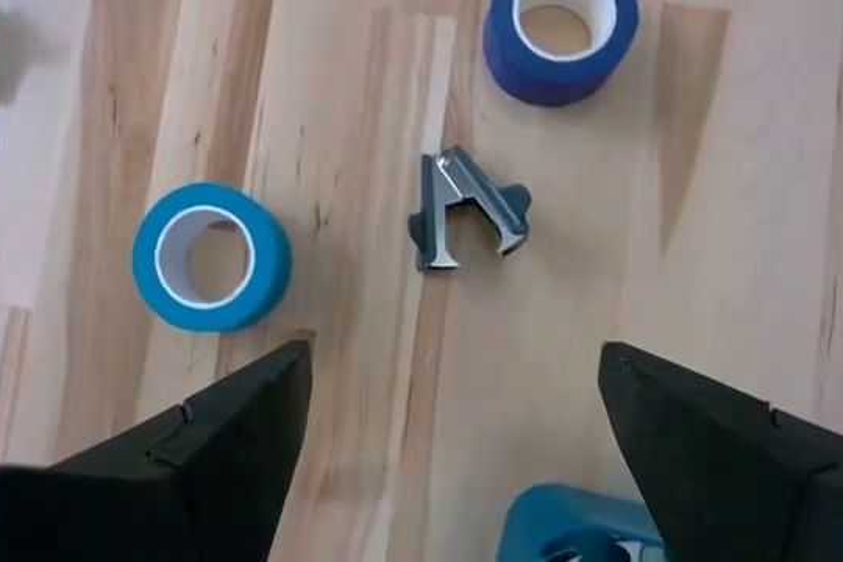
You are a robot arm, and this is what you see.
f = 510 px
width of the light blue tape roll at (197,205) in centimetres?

6.4 centimeters

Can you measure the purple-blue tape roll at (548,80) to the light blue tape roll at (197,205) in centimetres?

15.6 centimeters

